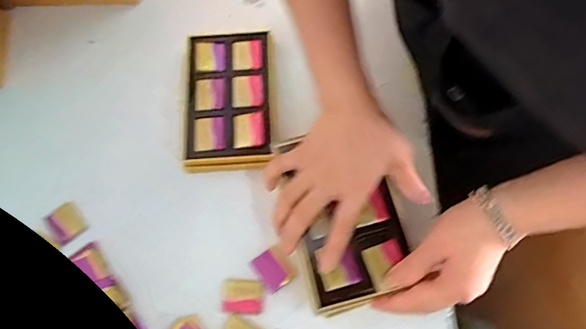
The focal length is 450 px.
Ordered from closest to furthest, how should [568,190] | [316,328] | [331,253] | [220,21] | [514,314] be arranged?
[568,190] → [331,253] → [316,328] → [514,314] → [220,21]

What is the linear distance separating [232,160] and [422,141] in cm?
21.8

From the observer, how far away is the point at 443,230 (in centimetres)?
37.3

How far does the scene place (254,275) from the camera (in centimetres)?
46.6

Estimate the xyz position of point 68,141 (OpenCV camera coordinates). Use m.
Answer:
(-0.305, -0.031, 0.611)

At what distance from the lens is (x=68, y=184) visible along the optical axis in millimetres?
646

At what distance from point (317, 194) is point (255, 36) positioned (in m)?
0.234

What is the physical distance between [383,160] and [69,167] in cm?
45.8

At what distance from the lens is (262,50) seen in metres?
0.534

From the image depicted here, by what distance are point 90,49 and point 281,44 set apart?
25.1 cm

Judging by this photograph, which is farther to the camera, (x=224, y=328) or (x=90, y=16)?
(x=90, y=16)

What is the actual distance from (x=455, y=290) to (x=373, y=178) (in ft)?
0.373

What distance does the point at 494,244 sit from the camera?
349 mm

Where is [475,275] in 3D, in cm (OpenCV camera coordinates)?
(14.4, 8.8, 35.7)

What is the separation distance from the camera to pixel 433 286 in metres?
0.376

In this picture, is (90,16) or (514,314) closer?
(514,314)

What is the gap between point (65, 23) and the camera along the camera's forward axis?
23.28 inches

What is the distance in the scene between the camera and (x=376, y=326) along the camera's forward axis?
1.488 ft

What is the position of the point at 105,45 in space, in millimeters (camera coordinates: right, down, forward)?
(-246, -156, 590)

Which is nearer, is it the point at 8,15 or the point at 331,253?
the point at 331,253

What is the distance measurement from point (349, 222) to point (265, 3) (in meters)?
0.340

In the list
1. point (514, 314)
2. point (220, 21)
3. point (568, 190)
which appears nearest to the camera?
point (568, 190)

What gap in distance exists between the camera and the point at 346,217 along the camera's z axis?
40.1 cm
